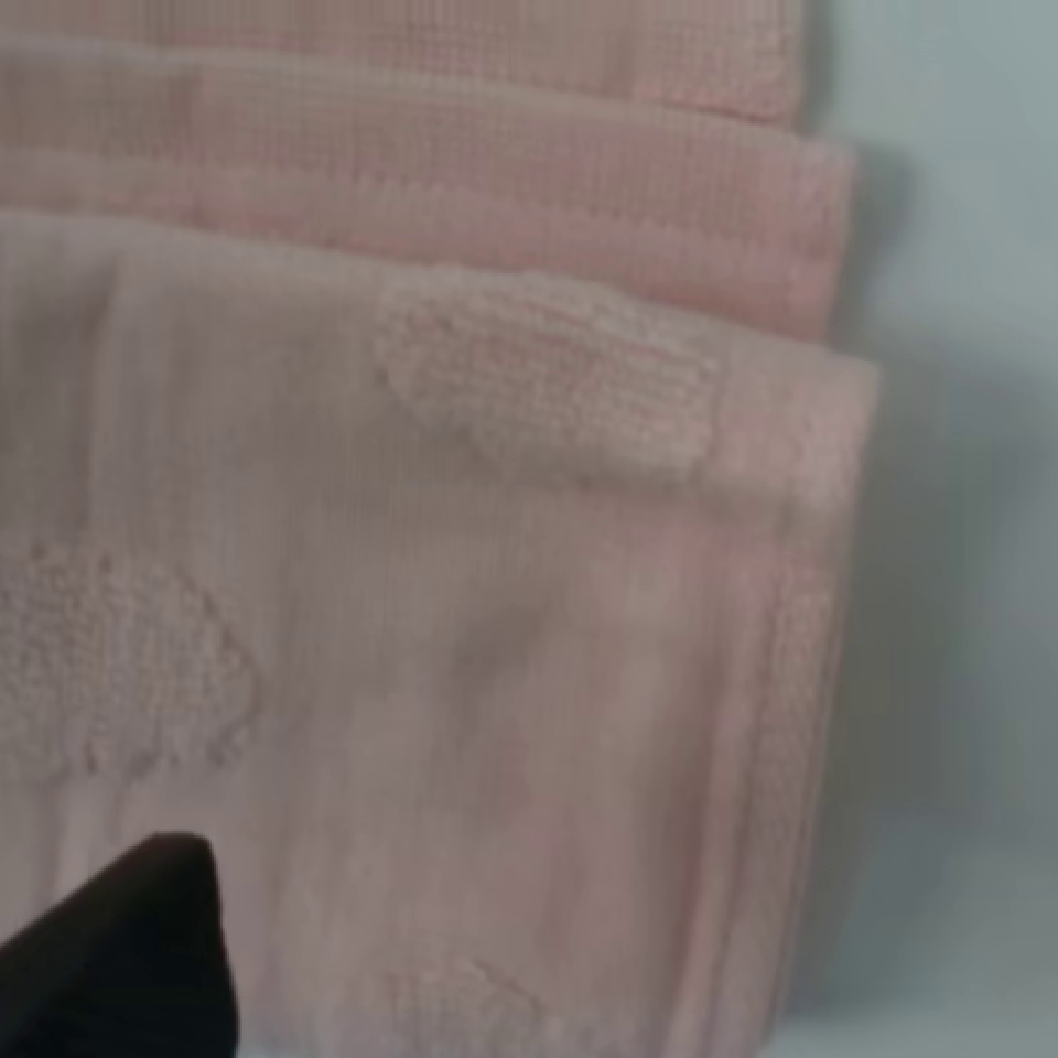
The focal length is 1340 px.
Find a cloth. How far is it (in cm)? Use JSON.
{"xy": [688, 210], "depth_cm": 17.6}
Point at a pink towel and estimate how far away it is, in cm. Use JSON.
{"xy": [419, 585], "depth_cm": 17.8}
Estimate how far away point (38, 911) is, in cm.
19.2
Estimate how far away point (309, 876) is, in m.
0.186
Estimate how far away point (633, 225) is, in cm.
17.7
